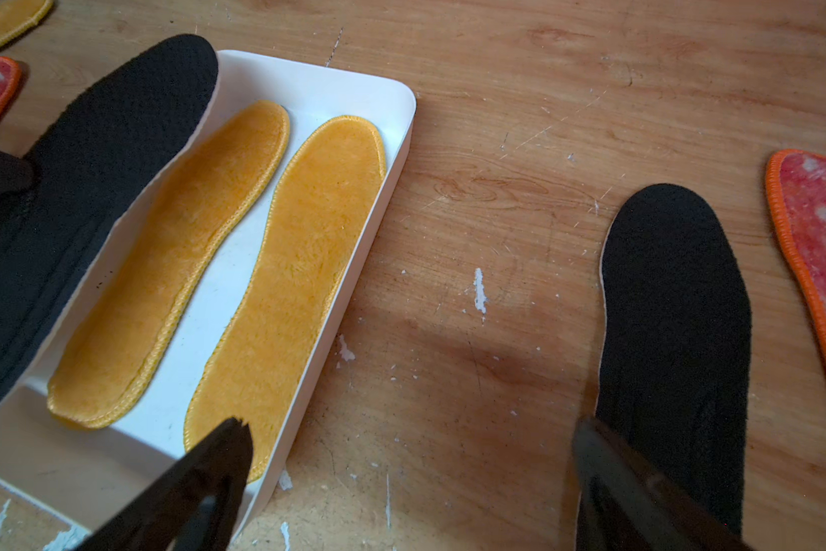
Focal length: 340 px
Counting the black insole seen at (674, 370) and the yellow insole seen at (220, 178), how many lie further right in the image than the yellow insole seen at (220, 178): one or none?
one
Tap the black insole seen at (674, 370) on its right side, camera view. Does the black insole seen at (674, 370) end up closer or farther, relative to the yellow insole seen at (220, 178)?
closer
